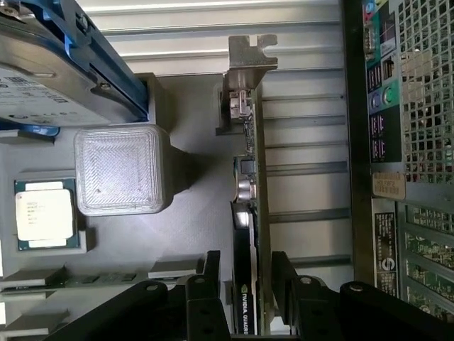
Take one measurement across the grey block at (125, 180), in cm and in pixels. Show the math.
Actual size ≈ 2.9 cm
Edges: (122, 125), (128, 215)
Apparent size = √((128 − 122)² + (215 − 125)²) = 90 px
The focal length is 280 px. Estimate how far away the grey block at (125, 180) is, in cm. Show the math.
Distance = focal length × actual size ÷ apparent size = 280 × 2.9 ÷ 90 = 9.0 cm
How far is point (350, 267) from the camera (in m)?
0.235
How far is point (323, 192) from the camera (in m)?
0.234
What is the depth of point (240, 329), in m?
0.158
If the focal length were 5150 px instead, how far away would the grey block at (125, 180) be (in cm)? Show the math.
Distance = focal length × actual size ÷ apparent size = 5150 × 2.9 ÷ 90 = 165.9 cm
